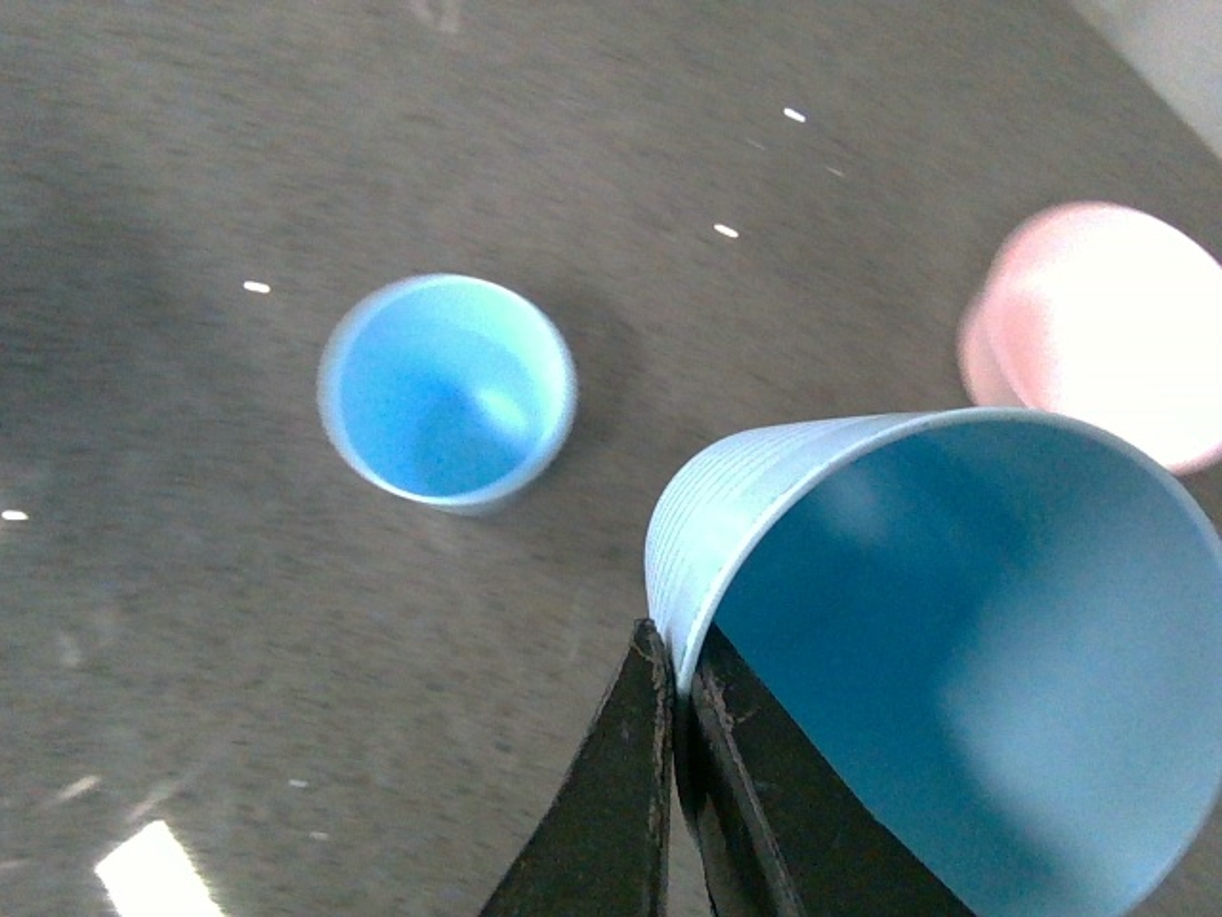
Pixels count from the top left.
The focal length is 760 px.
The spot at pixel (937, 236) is 0.0 inches above the tabletop.
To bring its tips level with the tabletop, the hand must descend 8.3 inches.
